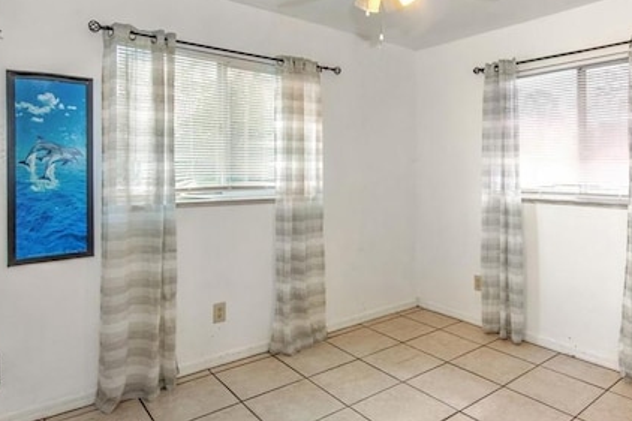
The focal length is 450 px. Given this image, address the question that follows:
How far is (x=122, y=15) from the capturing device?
99.9 inches

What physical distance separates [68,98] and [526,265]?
3012 mm

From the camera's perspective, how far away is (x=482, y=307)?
10.7 feet

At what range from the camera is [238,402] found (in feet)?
8.29

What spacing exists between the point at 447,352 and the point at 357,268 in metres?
0.96

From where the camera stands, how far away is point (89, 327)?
2.55 m

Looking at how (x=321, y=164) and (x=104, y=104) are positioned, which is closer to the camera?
(x=104, y=104)

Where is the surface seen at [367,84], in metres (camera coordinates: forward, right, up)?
(3.56, 0.43, 1.03)

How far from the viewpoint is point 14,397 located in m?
2.39

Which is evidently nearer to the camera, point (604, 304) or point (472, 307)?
point (604, 304)

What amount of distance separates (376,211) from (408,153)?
2.05 feet

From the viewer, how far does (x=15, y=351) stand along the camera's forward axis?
7.80ft

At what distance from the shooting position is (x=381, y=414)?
2.33m

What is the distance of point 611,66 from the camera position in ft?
8.48

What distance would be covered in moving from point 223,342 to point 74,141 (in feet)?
4.87

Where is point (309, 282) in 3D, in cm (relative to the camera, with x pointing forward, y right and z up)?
(316, -3, -50)

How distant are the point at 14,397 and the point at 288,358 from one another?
56.6 inches

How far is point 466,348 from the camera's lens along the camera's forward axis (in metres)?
3.08

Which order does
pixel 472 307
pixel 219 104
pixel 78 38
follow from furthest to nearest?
pixel 472 307
pixel 219 104
pixel 78 38

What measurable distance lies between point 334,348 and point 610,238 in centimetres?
196

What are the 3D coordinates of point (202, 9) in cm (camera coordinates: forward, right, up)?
(277, -68, 123)

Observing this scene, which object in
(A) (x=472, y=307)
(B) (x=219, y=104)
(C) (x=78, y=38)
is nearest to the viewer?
(C) (x=78, y=38)
